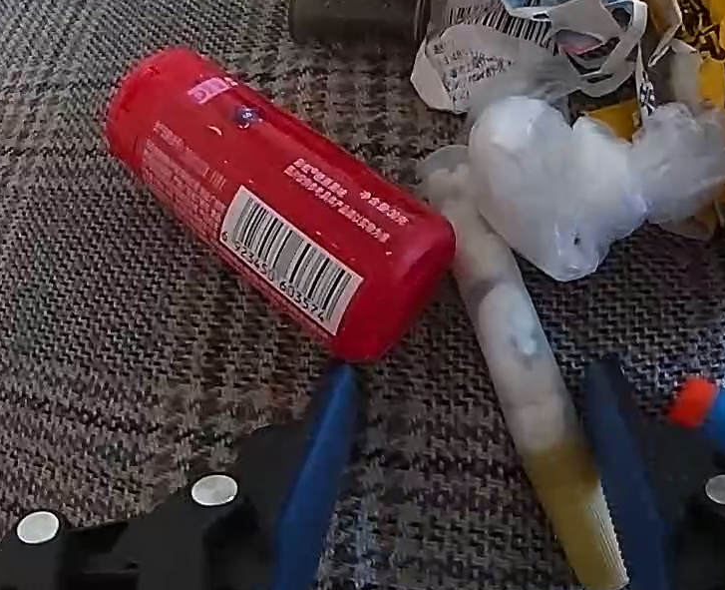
What's the depth of the red bottle at 272,205 in this frame?
1) 0.083 m
2) 0.166 m
3) 0.117 m
3) 0.117 m
Range to the spot at pixel 385,562?
1) 0.115 m
2) 0.245 m
3) 0.168 m
1) 0.115 m
Tell me the distance from the viewpoint to the spot at pixel 380,370.
1) 0.248 m
2) 0.069 m
3) 0.131 m
4) 0.471 m
3) 0.131 m
